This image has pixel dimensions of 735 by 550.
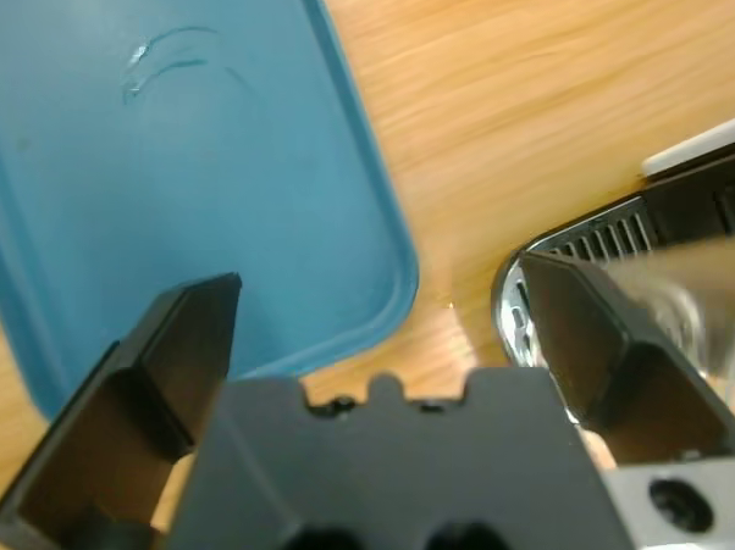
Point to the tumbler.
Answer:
(698, 306)

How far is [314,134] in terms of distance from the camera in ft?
0.539

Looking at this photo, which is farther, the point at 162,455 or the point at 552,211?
the point at 552,211

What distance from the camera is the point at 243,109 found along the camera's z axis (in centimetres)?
16.3

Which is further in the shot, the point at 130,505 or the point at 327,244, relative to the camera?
the point at 327,244

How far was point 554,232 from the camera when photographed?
0.477 feet

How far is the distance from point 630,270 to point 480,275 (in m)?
0.059

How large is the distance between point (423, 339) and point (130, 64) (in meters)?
0.176

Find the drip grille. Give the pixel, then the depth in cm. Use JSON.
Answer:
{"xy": [582, 239], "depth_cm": 14.5}

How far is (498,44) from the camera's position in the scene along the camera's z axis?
17.1 cm

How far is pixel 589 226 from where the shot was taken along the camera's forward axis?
0.145m

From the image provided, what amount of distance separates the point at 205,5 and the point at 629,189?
0.210 metres

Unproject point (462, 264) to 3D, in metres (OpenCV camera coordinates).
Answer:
(0.044, -0.005, 0.168)

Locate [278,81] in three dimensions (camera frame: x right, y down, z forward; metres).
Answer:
(-0.038, -0.085, 0.164)

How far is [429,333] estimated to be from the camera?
167mm

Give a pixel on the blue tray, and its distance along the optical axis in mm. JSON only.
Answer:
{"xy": [166, 160], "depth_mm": 162}

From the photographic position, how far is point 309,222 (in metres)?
0.163

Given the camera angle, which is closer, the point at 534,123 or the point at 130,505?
the point at 130,505

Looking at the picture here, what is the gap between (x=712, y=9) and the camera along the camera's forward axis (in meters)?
0.175

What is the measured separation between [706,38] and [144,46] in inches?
10.54
